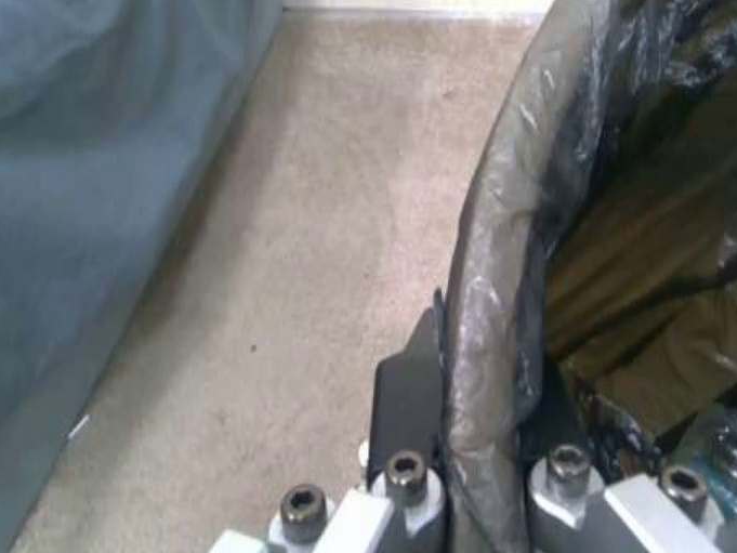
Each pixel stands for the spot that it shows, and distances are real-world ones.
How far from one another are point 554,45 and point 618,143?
4.5 cm

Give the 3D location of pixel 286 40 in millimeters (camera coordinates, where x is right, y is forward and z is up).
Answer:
(-136, 938, 297)

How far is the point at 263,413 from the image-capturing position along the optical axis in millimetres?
546

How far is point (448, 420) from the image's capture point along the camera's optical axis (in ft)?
0.348

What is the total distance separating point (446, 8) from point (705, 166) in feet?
2.648

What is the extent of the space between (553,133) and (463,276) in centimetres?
3.2

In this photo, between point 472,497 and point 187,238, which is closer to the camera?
point 472,497

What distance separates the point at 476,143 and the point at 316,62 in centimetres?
30.5

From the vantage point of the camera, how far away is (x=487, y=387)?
0.343 feet

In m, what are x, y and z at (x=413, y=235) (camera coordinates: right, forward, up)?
(0.056, 0.649, 0.036)

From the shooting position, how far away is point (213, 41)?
0.623 meters

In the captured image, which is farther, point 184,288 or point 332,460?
point 184,288

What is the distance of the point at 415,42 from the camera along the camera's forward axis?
0.893 meters

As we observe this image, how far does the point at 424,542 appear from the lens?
3.83 inches

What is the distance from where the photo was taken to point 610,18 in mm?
125

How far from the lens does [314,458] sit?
1.672ft

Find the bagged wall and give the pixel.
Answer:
[500,287]

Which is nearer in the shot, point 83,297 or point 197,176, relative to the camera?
point 83,297
